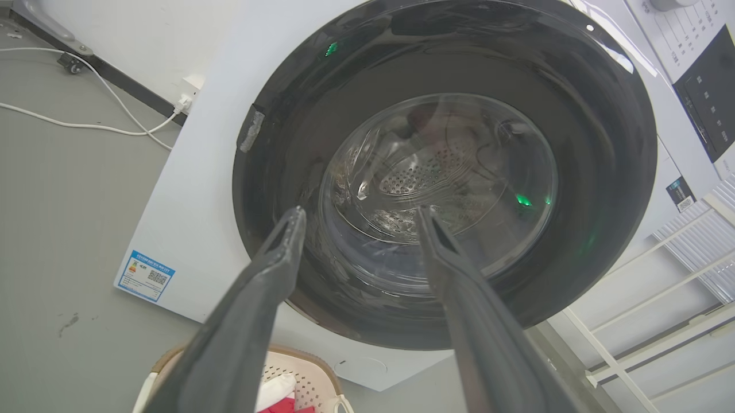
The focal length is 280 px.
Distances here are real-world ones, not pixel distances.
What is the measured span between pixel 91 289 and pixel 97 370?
0.147 meters

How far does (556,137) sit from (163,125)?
3.563 feet

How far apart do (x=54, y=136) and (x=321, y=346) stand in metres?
0.813

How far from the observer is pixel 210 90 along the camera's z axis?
30.3 centimetres

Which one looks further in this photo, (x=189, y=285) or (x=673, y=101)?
(x=189, y=285)

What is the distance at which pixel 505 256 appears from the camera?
427 mm

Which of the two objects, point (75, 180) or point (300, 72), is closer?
point (300, 72)

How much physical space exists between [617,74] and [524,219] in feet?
0.680

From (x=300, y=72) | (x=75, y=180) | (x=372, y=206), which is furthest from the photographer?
(x=75, y=180)

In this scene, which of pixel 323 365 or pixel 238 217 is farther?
pixel 323 365

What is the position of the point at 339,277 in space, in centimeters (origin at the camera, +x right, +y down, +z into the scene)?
(-4.2, 12.3, 43.6)

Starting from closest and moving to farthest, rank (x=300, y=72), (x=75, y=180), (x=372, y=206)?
(x=300, y=72)
(x=372, y=206)
(x=75, y=180)

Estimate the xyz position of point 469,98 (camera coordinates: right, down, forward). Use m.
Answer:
(0.115, -0.111, 0.312)

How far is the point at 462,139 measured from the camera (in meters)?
0.372

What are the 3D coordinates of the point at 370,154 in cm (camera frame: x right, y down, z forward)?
(0.6, -5.8, 37.9)

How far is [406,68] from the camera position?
280 millimetres

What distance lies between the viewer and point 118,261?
0.550m

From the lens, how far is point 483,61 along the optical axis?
0.274 metres

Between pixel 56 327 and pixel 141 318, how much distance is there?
12.0cm

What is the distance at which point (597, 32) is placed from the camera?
248 millimetres

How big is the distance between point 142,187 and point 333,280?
2.027 ft

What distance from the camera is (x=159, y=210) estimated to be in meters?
0.396

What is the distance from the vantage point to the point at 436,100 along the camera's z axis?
1.040 ft
